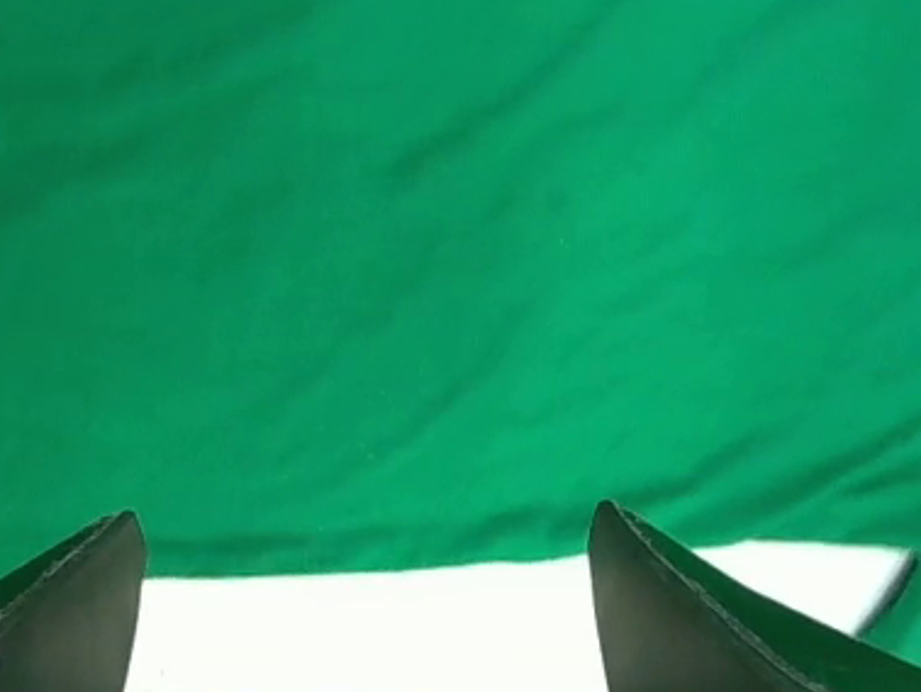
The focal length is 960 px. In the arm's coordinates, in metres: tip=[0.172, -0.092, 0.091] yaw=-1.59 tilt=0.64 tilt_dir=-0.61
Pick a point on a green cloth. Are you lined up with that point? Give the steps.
Green cloth: pixel (332, 201)
Spot straight below the gripper: (224, 385)
Gap right in the picture ≈ 0.026 m
Gap up in the picture ≈ 0.042 m
Picture right, in the arm's axes = (cos(yaw), sin(yaw)) = (cos(-1.59), sin(-1.59)) = (-0.019, -1.000)
Picture up, in the arm's axes = (-sin(yaw), cos(yaw)) = (1.000, -0.019)
Move = gap right × picture right + gap up × picture up = 0.026 × (-0.019, -1.000) + 0.042 × (1.000, -0.019) = (0.042, -0.027) m
Goal = tip + move = (0.172, -0.092) + (0.042, -0.027) = (0.214, -0.119) m
Distance to move = √(0.042² + (-0.027)²) = 0.050 m
Lined up (within 0.02 m)? 0.050 ≥ 0.02, so no
